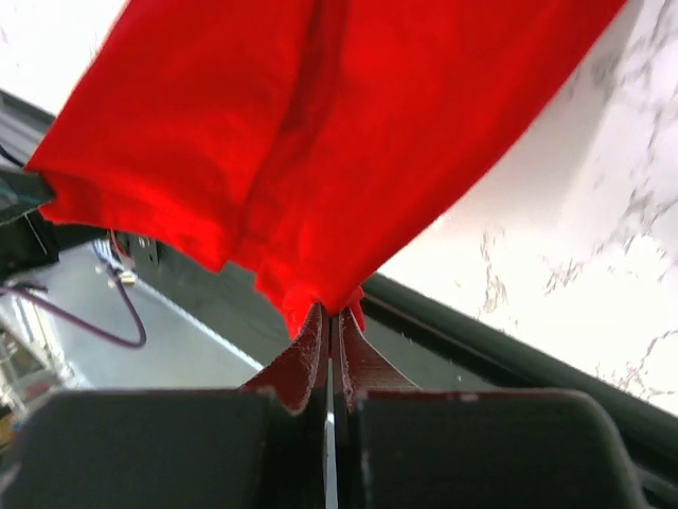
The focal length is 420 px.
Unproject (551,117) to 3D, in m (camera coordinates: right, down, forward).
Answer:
(0.095, -0.061, 0.182)

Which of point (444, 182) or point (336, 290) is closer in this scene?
point (336, 290)

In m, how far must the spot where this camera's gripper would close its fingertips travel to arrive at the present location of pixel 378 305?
0.141

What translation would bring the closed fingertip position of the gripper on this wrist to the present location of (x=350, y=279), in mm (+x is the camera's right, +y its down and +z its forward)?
(7, -12, 2)

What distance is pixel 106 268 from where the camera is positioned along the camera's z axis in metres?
0.511

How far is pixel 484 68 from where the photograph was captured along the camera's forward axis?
0.589 ft

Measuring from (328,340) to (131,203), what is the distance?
158mm

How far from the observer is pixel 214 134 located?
21.6cm

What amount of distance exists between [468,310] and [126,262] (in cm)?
39.2

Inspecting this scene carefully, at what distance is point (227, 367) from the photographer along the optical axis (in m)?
0.430

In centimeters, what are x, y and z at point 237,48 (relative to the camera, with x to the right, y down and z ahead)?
(-4.8, -9.9, 19.8)

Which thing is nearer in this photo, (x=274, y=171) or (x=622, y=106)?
(x=622, y=106)

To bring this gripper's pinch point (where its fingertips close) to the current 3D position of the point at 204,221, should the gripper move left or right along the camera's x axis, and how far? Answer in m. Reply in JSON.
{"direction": "left", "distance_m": 0.070}

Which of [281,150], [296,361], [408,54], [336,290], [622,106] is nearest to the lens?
[296,361]

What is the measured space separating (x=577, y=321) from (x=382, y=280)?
114mm

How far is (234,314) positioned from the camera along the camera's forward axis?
38.4 centimetres

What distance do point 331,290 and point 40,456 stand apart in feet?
0.382

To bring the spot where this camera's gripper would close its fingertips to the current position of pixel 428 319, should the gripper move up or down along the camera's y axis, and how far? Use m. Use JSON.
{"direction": "down", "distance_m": 0.020}

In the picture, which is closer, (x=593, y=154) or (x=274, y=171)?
(x=593, y=154)

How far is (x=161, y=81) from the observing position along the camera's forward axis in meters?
0.199

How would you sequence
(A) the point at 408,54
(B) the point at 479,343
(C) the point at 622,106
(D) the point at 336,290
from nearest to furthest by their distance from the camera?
(D) the point at 336,290 < (C) the point at 622,106 < (A) the point at 408,54 < (B) the point at 479,343

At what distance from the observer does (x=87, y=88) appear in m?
0.184

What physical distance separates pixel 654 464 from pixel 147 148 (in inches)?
12.14

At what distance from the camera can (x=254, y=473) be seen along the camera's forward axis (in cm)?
3.2

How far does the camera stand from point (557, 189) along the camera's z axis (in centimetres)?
19.1

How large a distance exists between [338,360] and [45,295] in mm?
790

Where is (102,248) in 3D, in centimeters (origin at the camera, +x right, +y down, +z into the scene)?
(-28.7, -0.8, 50.3)
